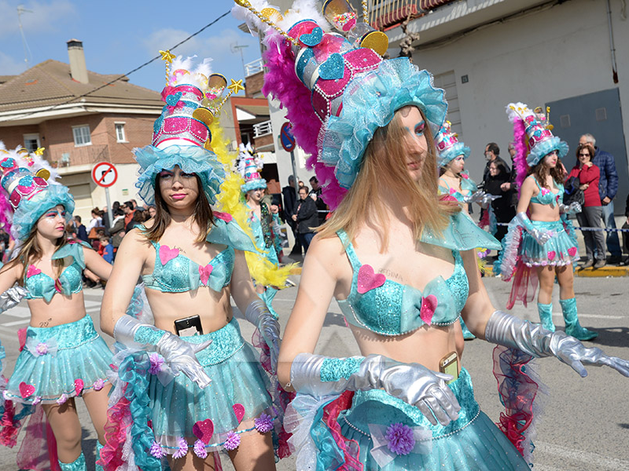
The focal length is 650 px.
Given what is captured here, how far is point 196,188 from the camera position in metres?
3.47

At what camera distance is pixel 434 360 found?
217 cm

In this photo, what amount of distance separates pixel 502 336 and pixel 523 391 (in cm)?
30

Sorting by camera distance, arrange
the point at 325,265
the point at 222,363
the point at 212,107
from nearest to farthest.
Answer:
1. the point at 325,265
2. the point at 222,363
3. the point at 212,107

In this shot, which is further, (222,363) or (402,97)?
(222,363)

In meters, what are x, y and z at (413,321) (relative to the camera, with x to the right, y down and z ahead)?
(0.32, 0.28, 2.12)

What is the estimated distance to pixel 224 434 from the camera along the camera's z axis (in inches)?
124

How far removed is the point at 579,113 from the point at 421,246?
12572 mm

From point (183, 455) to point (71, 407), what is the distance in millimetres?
1787

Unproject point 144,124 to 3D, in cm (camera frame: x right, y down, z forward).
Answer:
(-962, -629, 3666)

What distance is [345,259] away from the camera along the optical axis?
2.14m

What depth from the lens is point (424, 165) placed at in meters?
2.26

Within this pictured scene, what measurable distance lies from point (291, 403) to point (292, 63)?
4.54 feet

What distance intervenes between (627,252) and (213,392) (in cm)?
952

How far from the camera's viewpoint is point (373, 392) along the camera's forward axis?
2.09m

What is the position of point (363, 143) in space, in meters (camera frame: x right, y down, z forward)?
(0.16, -0.31, 2.15)

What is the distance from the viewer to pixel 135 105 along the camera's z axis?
36.0 m

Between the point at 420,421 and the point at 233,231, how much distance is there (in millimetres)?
1827

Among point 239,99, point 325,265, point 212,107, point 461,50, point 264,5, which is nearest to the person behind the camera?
point 325,265

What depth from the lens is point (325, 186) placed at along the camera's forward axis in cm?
264

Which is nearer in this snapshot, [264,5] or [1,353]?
[264,5]

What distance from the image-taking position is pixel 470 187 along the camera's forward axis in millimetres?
7699

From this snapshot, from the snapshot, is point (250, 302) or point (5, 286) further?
point (5, 286)
